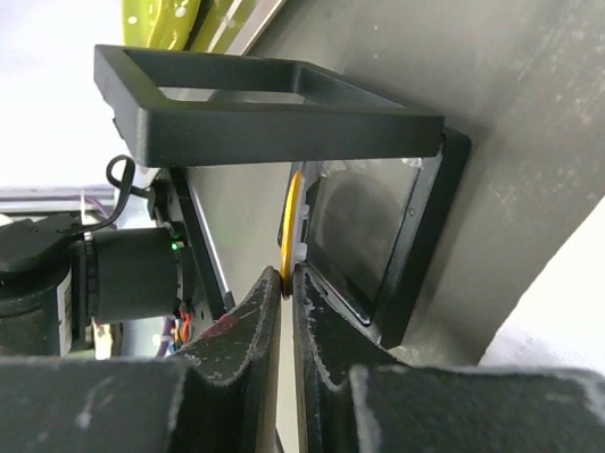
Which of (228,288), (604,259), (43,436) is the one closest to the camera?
(43,436)

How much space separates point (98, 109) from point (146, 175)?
0.840 feet

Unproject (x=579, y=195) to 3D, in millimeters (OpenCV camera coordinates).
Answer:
(56, -6, 89)

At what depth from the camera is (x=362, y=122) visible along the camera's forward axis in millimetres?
91

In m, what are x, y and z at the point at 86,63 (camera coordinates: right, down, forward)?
(-0.244, -0.185, 0.494)

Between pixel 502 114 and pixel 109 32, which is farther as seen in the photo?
pixel 109 32

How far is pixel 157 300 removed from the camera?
29.1 cm

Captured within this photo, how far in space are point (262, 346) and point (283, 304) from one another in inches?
4.85

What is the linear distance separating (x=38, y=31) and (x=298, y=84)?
43.0cm

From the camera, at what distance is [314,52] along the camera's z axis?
17.2cm

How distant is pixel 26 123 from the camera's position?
524mm

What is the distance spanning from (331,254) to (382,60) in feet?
0.232

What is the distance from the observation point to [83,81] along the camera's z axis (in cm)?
50.9

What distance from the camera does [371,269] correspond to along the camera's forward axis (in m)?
0.146

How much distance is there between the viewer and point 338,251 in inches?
6.45

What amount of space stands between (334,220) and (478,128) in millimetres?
68

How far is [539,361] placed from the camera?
93 millimetres

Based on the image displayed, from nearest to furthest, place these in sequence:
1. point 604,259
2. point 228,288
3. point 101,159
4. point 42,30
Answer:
point 604,259
point 228,288
point 42,30
point 101,159

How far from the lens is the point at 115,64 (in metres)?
0.098

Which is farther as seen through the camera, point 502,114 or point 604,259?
point 502,114

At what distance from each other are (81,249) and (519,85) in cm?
24.3

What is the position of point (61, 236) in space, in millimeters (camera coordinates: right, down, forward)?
(-135, 6, 248)

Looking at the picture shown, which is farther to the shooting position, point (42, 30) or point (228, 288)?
point (42, 30)
